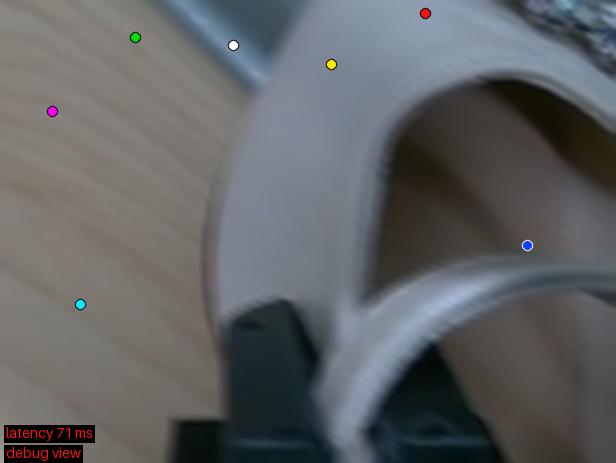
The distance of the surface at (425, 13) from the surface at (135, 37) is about 8.1 cm.
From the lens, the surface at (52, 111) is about 18.4 cm away.
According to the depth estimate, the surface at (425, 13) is 13.5 cm from the camera.
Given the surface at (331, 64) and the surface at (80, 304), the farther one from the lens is the surface at (80, 304).
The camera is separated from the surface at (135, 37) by 19.3 cm.
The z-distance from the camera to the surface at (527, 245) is 17.7 cm.
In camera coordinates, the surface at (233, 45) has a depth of 19.4 cm.
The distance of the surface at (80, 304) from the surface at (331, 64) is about 7.3 cm.
